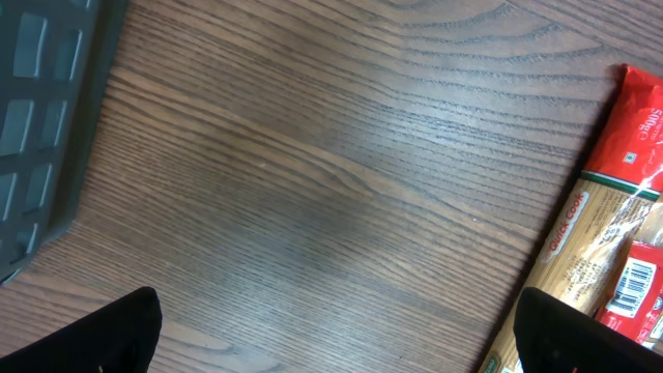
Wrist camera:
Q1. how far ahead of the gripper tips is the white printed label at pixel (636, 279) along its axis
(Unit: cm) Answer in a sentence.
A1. The approach-axis offset between the TCP and the white printed label at pixel (636, 279) is 7.4 cm.

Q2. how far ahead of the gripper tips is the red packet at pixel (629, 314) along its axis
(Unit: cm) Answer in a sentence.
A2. The approach-axis offset between the TCP and the red packet at pixel (629, 314) is 6.7 cm.

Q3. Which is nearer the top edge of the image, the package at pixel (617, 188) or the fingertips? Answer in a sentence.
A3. The package at pixel (617, 188) is nearer the top of the image than the fingertips.

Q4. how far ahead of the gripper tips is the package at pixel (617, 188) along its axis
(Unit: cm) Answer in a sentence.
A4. The approach-axis offset between the TCP and the package at pixel (617, 188) is 10.5 cm.

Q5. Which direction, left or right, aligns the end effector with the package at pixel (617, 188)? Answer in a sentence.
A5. Relative to the end effector, the package at pixel (617, 188) falls on the right.

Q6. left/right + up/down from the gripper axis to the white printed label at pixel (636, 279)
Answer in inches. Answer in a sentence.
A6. To center the white printed label at pixel (636, 279) on the tool axis, the gripper moves 6.7 in to the right and 2.2 in down.

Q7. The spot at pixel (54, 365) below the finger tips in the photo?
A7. Yes.

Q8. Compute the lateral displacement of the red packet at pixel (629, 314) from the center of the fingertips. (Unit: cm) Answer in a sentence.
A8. The arm's lateral step to align the jaws with the red packet at pixel (629, 314) is 16.8 cm to the right.

